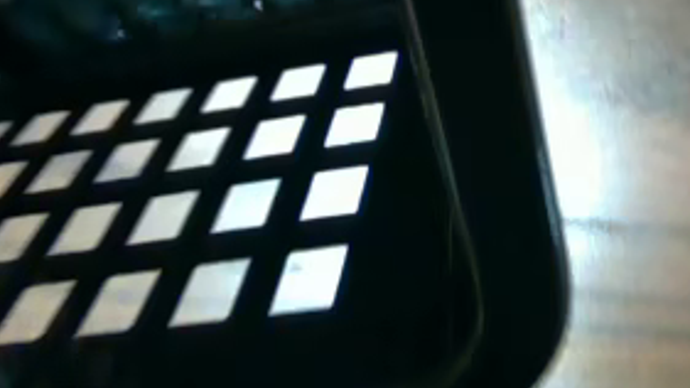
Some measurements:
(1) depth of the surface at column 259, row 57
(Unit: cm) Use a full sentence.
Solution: The z-distance from the camera to the surface at column 259, row 57 is 15.5 cm.
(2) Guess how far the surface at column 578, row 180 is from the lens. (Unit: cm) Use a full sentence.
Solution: The distance between the lens and the surface at column 578, row 180 is 15.5 cm.
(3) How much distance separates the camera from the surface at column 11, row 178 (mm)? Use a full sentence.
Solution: Along the camera's viewing axis, the surface at column 11, row 178 is 147 mm out.
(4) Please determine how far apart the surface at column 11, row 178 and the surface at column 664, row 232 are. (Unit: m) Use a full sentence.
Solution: The direct distance between the surface at column 11, row 178 and the surface at column 664, row 232 works out to 0.125 m.
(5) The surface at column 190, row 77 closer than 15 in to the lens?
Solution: Yes.
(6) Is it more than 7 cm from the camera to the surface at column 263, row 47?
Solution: Yes.
